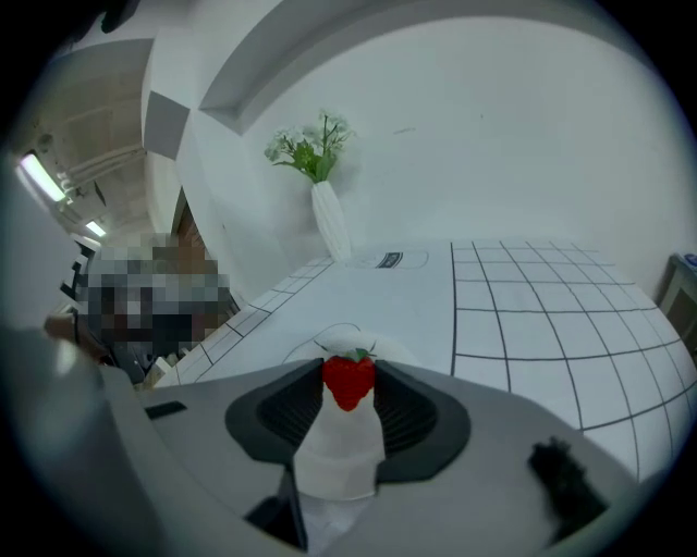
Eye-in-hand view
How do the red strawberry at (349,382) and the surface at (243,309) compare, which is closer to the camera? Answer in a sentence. The red strawberry at (349,382) is in front.
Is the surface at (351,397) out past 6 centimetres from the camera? Yes.
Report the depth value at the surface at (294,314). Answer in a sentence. I'd say 27.2 centimetres.
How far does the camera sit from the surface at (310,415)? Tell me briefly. Maybe 8.4 centimetres.
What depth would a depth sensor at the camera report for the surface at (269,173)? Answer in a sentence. That's 51.4 centimetres.
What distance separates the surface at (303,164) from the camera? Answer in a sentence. The depth is 31.5 centimetres.
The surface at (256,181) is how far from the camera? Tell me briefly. 55.7 centimetres.
